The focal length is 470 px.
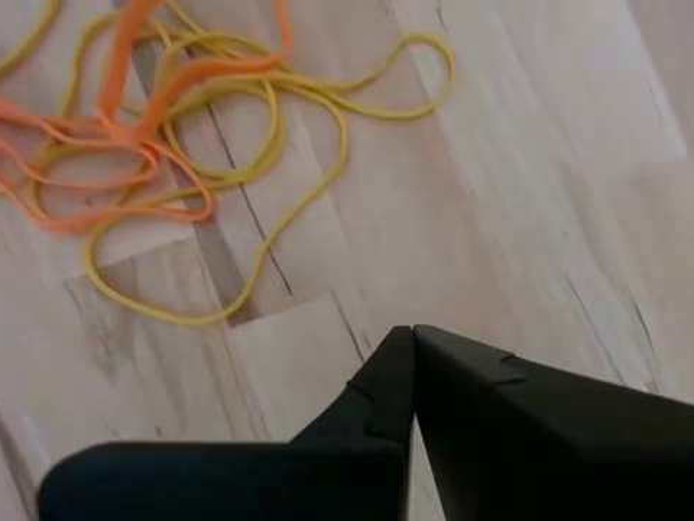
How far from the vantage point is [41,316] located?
0.456 ft

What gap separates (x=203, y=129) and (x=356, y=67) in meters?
0.054

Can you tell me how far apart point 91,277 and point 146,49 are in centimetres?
7.3

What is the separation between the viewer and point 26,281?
14.0 cm

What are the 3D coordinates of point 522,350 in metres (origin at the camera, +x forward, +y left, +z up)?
(0.153, -0.059, -0.030)

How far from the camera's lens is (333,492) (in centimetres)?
3.4

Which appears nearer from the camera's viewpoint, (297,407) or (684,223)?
(297,407)

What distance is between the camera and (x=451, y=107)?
159mm

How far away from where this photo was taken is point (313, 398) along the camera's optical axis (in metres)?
0.145

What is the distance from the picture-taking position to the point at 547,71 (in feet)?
0.539

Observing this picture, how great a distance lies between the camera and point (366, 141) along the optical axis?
0.507 feet

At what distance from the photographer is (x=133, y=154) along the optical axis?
0.146 meters

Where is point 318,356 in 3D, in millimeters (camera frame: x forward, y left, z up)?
(146, 9, -30)

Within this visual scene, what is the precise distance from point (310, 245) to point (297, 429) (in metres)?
0.057

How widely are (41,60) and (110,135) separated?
0.037m

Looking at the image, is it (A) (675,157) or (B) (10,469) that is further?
(A) (675,157)

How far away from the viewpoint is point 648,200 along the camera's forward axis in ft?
0.537

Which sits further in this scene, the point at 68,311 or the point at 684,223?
the point at 684,223

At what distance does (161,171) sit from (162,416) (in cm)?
7.4

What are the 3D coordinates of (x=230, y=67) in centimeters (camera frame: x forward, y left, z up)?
(14.8, 3.6, 6.0)

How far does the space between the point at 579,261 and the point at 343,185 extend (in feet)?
0.280
